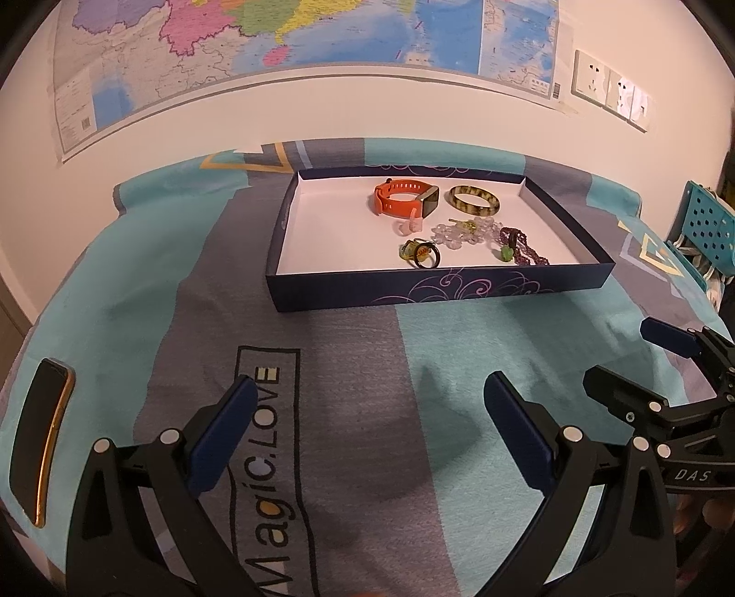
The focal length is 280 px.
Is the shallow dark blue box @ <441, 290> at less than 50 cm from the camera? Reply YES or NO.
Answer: YES.
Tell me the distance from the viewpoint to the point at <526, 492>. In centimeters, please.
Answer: 10.2 cm.
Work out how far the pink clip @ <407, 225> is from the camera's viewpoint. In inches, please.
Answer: 9.7 in.
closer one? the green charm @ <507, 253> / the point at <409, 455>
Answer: The point at <409, 455>.
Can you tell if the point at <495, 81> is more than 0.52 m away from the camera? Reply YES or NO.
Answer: NO.
